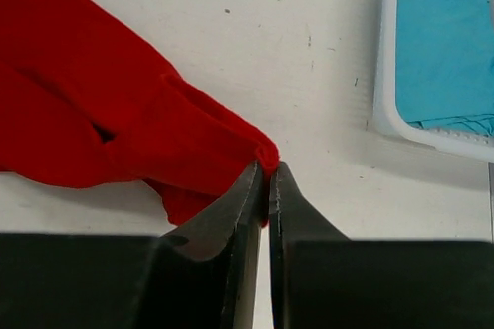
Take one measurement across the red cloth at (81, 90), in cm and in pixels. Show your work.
True size ≈ 17.5 cm
Opposite edges: (19, 172), (128, 29)
Apparent size = √((128 - 19)² + (172 - 29)²) = 180 px
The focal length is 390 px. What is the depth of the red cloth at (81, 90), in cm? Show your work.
Distance = focal length · true size / apparent size = 390 · 17.5 / 180 = 37.9 cm
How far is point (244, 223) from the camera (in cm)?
8.7
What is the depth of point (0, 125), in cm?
36.7
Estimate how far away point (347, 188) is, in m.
0.471
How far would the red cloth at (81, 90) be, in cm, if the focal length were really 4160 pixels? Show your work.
Distance = focal length · true size / apparent size = 4160 · 17.5 / 180 = 404.4 cm
